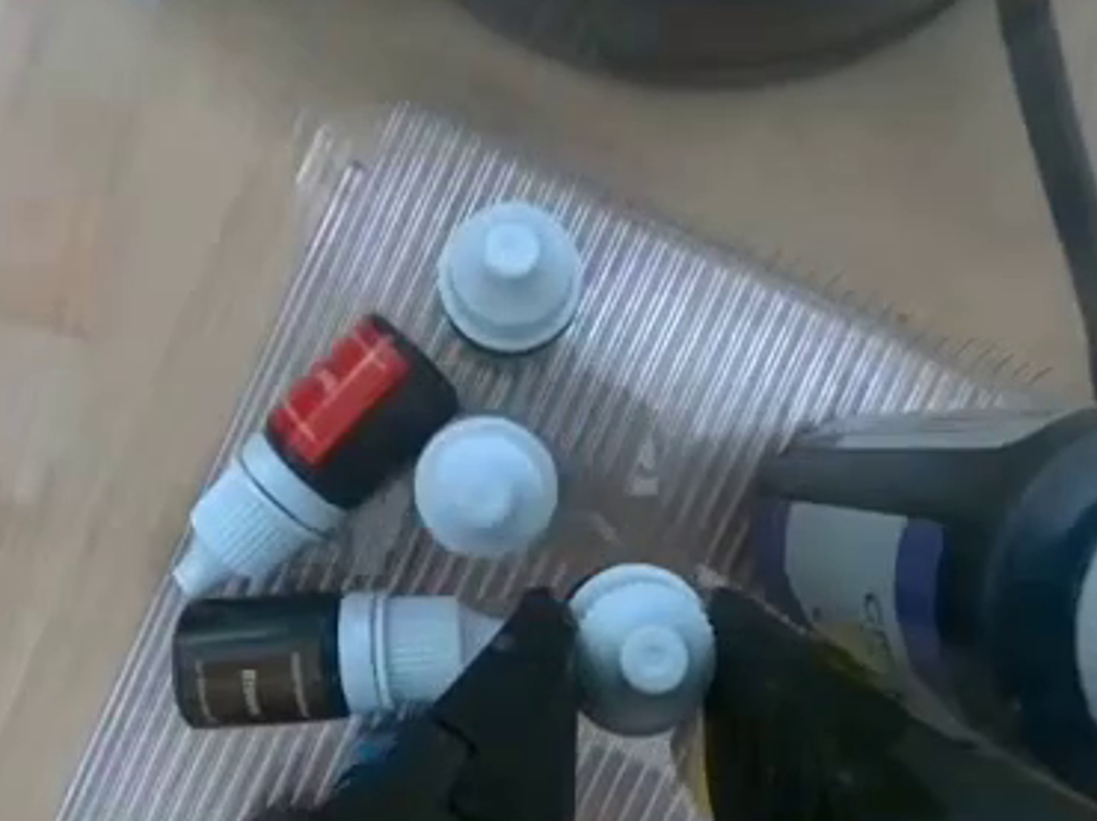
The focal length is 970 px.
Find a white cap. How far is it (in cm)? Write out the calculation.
Location: (511, 256)
Edges: (509, 203), (509, 351)
Apparent size = 351 - 203 = 148 px
True size: about 1.9 cm
Depth = focal length * true size / apparent size = 970 * 1.9 / 148 = 12.5 cm
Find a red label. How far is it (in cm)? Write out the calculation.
Location: (360, 371)
Edges: (285, 448), (392, 341)
Apparent size = sqrt((392 - 285)^2 + (448 - 341)^2) = 151 px
True size: about 2.1 cm
Depth = focal length * true size / apparent size = 970 * 2.1 / 151 = 13.5 cm
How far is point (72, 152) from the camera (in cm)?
15.1
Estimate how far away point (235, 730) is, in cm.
15.6
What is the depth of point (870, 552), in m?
0.102
